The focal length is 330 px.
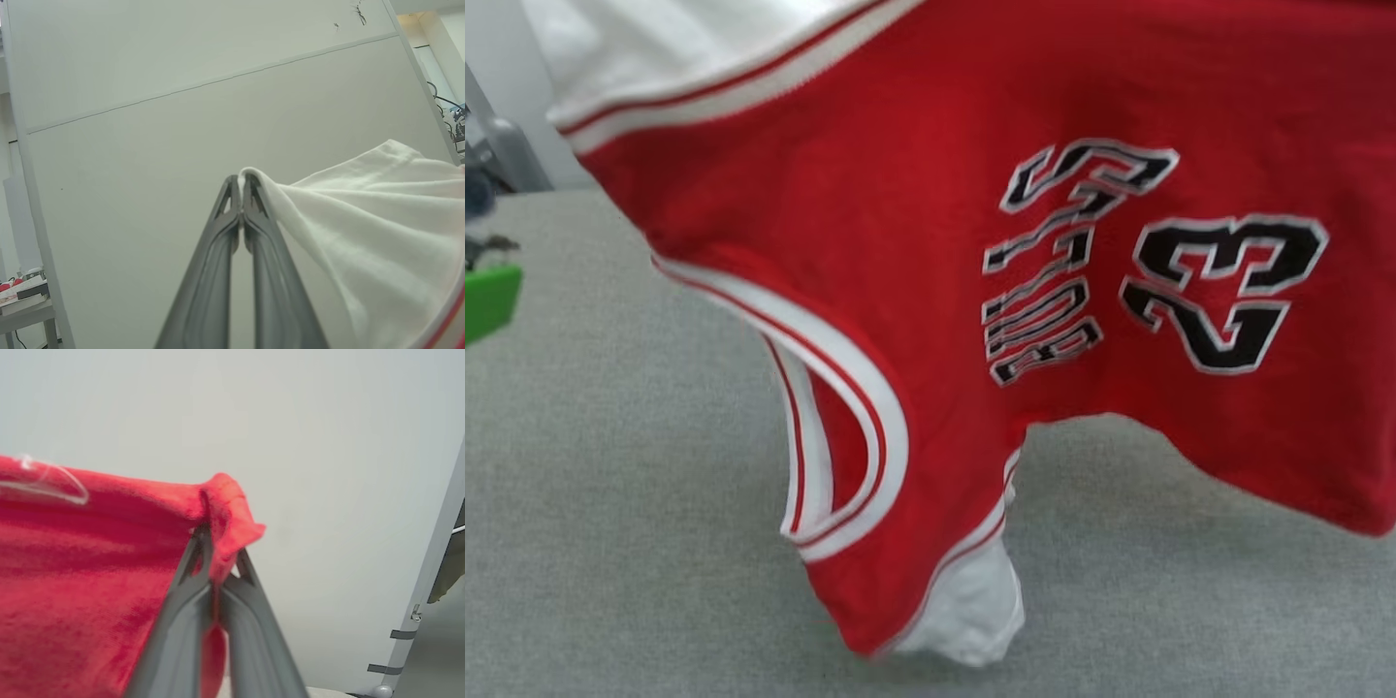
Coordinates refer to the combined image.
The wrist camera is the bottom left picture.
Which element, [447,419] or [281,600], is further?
[281,600]

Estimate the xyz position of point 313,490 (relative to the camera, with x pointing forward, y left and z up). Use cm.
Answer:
(56.2, -13.5, 5.6)

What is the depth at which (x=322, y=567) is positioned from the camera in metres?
0.62

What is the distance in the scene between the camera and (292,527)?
0.59m

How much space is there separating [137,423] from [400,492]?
1.474 ft

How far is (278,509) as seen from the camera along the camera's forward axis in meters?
0.58

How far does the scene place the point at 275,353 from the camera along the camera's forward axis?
1.563 ft

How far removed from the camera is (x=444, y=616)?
154.5cm

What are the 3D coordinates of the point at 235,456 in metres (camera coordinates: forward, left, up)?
(0.549, -0.005, 0.112)

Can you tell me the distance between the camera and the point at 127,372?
505 mm

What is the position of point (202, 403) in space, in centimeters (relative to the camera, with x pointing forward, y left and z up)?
(51.6, 4.8, 19.3)

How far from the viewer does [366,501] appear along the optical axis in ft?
1.84

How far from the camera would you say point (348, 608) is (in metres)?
0.66

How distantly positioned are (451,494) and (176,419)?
45.7cm

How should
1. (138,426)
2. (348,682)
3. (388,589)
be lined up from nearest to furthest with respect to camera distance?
(138,426), (388,589), (348,682)

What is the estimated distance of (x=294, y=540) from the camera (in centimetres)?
60.6

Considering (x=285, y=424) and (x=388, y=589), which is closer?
(x=285, y=424)

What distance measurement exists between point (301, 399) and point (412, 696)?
3.647 feet

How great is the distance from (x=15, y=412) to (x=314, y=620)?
692 millimetres

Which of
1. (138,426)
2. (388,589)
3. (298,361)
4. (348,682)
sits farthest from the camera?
(348,682)

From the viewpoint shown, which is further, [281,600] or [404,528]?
[281,600]

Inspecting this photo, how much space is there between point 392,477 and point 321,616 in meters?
0.30

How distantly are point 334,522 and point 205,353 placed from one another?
0.35 metres
